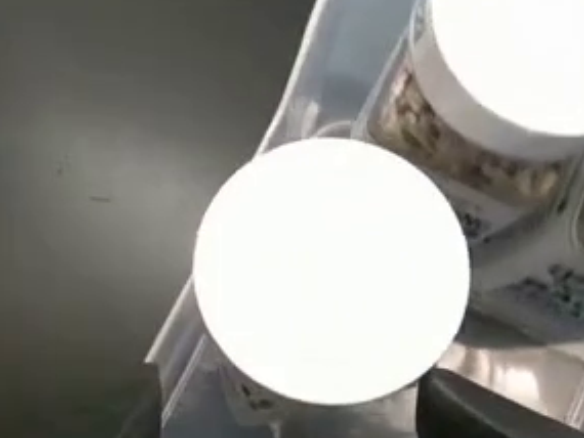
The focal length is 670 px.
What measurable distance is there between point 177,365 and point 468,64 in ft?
0.430

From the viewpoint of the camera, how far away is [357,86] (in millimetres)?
221

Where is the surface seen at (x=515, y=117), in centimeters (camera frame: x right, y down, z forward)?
(3.8, -1.7, 12.0)

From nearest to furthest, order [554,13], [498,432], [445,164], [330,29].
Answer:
[498,432], [554,13], [445,164], [330,29]

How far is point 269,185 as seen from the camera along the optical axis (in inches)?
4.39

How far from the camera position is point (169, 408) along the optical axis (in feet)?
0.667

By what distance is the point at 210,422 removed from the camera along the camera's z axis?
0.670ft

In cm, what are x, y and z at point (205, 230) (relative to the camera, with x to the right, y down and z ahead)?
(-1.4, 0.2, 10.8)

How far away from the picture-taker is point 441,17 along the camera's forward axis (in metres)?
0.123

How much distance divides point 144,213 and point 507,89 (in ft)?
0.436

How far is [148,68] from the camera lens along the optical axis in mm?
233

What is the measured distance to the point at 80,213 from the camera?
21.7 centimetres

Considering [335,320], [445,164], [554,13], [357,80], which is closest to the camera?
[335,320]

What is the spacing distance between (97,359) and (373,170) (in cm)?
13.0

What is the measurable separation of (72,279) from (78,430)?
0.143m

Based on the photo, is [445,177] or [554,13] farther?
[445,177]

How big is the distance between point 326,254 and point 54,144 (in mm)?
147

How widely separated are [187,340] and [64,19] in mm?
122

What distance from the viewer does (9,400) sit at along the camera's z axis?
0.652 feet

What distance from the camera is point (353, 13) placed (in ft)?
0.586

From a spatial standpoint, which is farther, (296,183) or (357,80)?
(357,80)

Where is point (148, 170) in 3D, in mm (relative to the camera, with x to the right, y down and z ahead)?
(-49, -16, 224)
